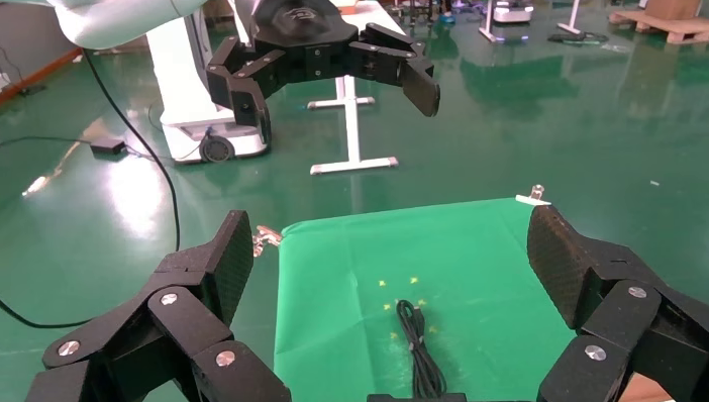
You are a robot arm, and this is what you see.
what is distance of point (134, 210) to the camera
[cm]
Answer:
about 186.9 cm
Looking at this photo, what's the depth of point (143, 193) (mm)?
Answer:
about 1982 mm
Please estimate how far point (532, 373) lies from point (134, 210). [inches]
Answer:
about 67.9 in
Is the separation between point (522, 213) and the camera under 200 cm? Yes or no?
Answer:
yes
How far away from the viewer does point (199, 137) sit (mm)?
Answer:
about 2197 mm
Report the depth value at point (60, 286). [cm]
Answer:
about 149.4 cm
